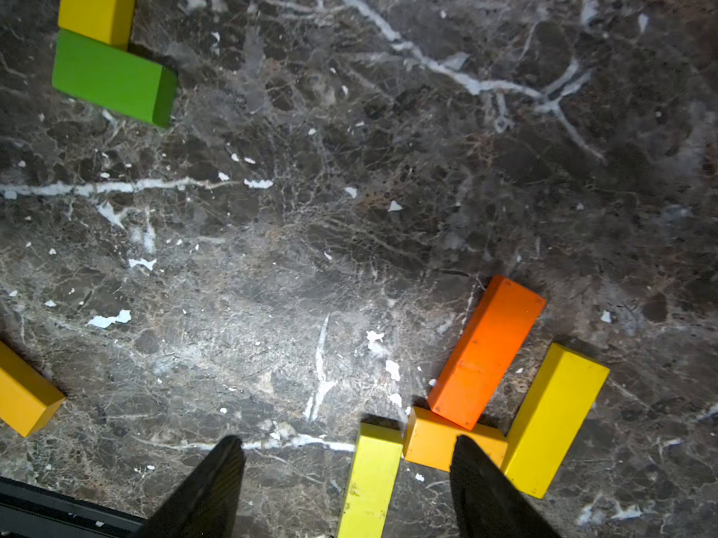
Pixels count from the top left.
Would you say the orange block located at 485,349 is left or right of the gripper?
right

The yellow bar located at 556,419 — depth? Use centimetres.
18.7

The gripper tips — how far from the short amber block located at 434,442? Use centimetres.
12.3

Find the depth of the lemon-yellow bar located at 372,475. Use centimetres.
19.8

In gripper-forward terms, how far away is the orange block located at 485,349 from the tips? Use centimetres.
8.3

sideways move needed to align with the yellow bar located at 556,419? Use centimetres. Positive means left.
-13.1

